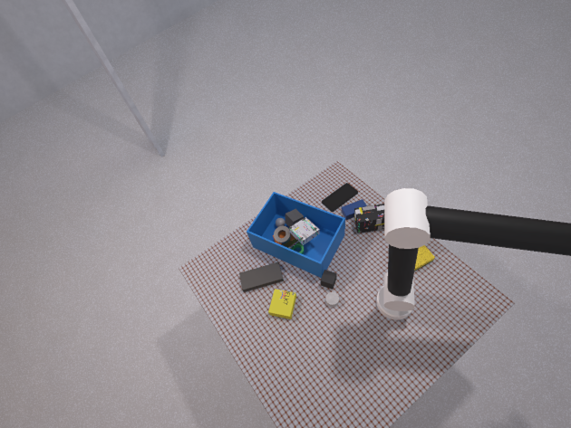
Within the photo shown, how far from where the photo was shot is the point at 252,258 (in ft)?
4.29

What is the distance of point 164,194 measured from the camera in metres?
2.50

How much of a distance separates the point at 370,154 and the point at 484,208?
0.82m

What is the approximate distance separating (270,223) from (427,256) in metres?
0.60

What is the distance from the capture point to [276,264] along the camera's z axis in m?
1.25

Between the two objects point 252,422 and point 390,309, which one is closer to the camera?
point 390,309

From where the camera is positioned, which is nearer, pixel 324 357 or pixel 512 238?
pixel 512 238

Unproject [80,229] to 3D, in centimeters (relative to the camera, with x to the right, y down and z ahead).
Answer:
(-145.8, 11.0, 241.8)

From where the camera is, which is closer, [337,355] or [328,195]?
[337,355]

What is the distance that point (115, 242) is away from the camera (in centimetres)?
231.5

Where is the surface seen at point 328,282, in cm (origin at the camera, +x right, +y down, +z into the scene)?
(14.7, 23.6, 116.6)

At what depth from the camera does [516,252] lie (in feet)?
6.28

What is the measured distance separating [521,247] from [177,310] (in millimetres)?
1768

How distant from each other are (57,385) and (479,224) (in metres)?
2.17

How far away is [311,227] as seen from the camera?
122.3 cm

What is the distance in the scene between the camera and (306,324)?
3.744 ft

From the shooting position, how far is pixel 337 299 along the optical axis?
1149mm

